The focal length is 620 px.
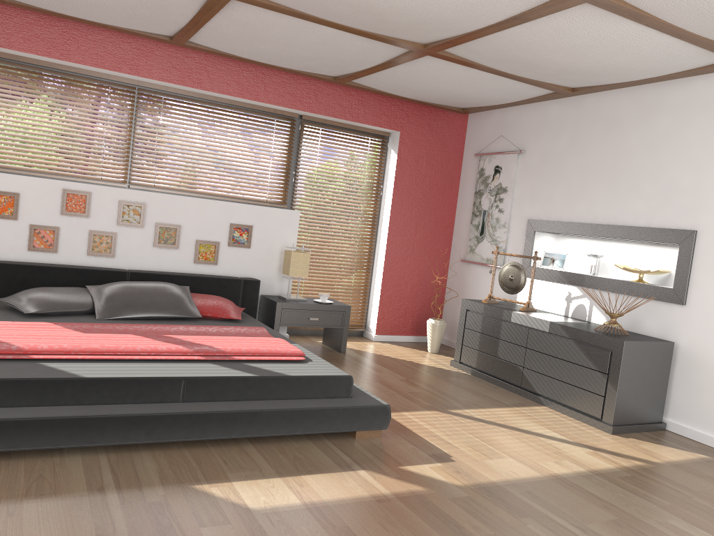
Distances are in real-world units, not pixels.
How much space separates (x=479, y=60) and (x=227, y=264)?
104 inches

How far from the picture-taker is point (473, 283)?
6.19 metres

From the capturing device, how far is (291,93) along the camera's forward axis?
5.55 m

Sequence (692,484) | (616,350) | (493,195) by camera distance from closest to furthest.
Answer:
1. (692,484)
2. (616,350)
3. (493,195)

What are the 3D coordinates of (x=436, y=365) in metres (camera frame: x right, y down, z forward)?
(0.69, 0.85, 5.43)

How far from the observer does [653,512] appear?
9.20 ft

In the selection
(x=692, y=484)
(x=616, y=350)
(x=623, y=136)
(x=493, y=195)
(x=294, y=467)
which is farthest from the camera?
(x=493, y=195)

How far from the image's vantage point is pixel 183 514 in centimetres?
227

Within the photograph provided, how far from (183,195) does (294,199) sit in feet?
3.41

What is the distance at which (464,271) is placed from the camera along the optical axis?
20.8 feet

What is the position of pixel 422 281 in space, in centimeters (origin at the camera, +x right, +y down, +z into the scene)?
(68, 14, 644)

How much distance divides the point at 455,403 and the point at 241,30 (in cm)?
293

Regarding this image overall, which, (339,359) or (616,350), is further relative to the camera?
(339,359)

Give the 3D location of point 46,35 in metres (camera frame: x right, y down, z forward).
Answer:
(-2.32, -1.74, 4.62)

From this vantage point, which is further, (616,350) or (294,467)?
(616,350)

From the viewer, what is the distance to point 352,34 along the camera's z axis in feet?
13.3

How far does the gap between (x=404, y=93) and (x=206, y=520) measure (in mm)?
4219

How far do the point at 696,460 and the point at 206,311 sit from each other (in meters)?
3.34

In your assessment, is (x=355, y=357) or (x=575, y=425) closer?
(x=575, y=425)

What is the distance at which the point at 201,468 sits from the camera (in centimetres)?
269

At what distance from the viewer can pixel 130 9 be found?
13.0 ft

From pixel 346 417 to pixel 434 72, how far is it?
2781 millimetres

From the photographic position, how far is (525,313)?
487cm
